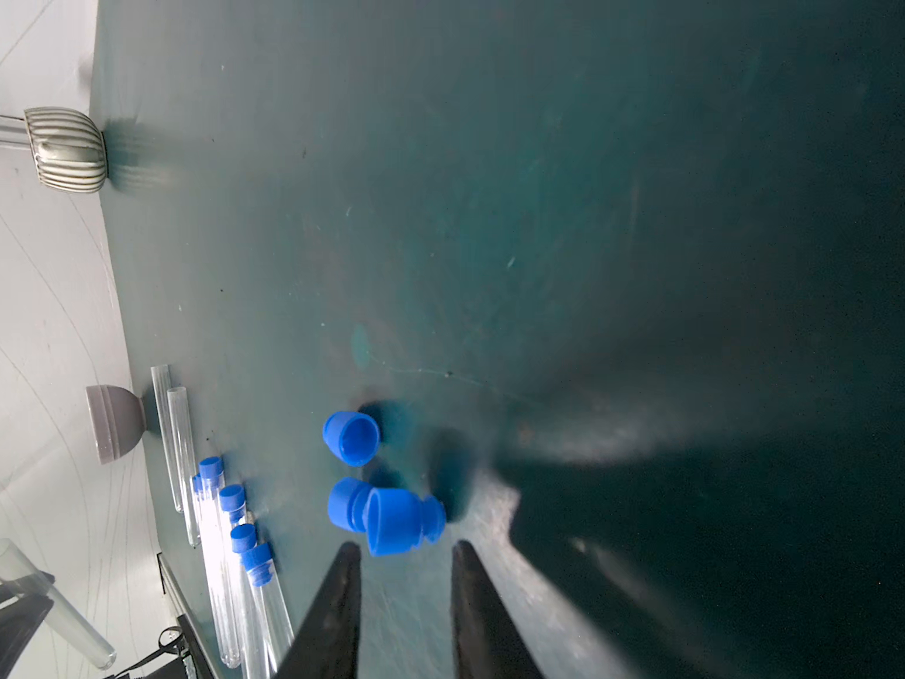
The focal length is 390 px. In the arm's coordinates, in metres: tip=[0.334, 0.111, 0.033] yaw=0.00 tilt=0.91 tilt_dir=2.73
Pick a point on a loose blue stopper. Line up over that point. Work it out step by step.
Loose blue stopper: at (401, 522)
Where the gripper would land: (466, 527)
Gap right in the image: about -0.007 m
Gap up in the image: about 0.005 m
Image right, in the arm's axes = (cos(yaw), sin(yaw)) = (cos(0.00), sin(0.00)) = (1.000, 0.000)
Image up, in the arm's axes = (-sin(yaw), cos(yaw)) = (0.000, 1.000)
Move = gap right * image right + gap up * image up = -0.007 * (1.000, 0.000) + 0.005 * (0.000, 1.000) = (-0.007, 0.005) m
Target = tip + move = (0.334, 0.111) + (-0.007, 0.005) = (0.327, 0.116) m
Length of the move = sqrt((-0.007)^2 + 0.005^2) = 0.009 m
Lined up to begin with (within 0.02 m)? 0.009 < 0.02, so yes
